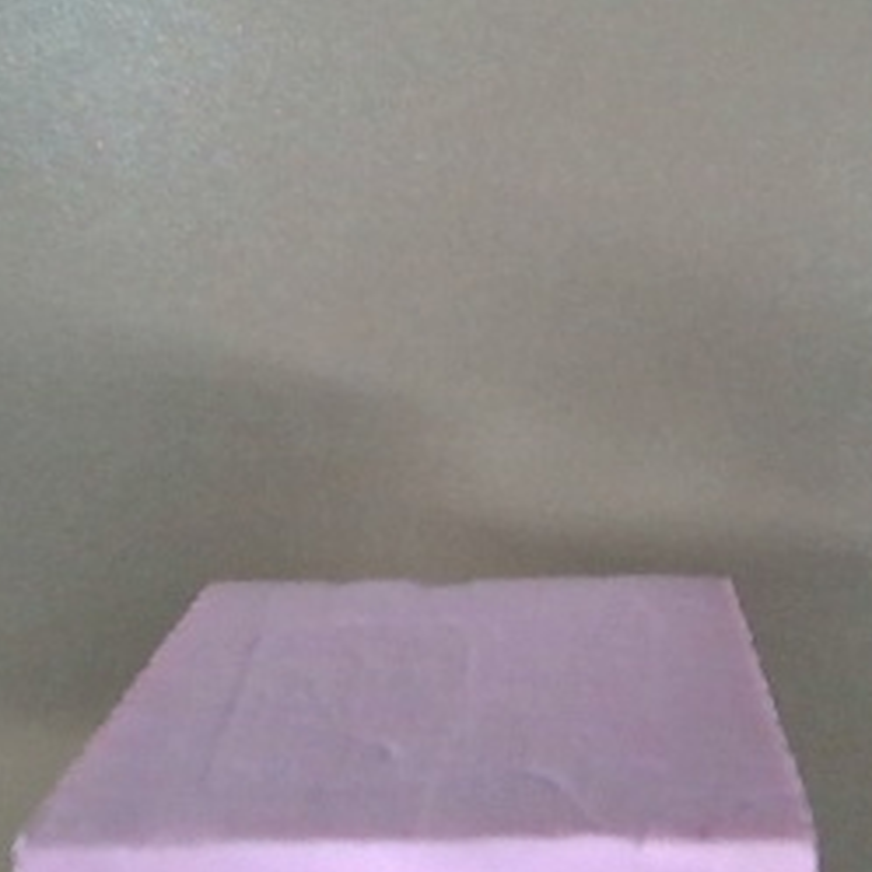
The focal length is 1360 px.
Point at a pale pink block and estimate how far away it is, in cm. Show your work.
Location: (488, 824)
Edge pixels: (80, 763), (813, 857)
Size in the image = sqrt((813 - 80)^2 + (857 - 763)^2) = 739 px
True size: about 6.4 cm
Depth = focal length * true size / size in the image = 1360 * 6.4 / 739 = 11.8 cm
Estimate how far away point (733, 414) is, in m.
0.234
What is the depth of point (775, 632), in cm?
24.1
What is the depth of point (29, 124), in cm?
22.6
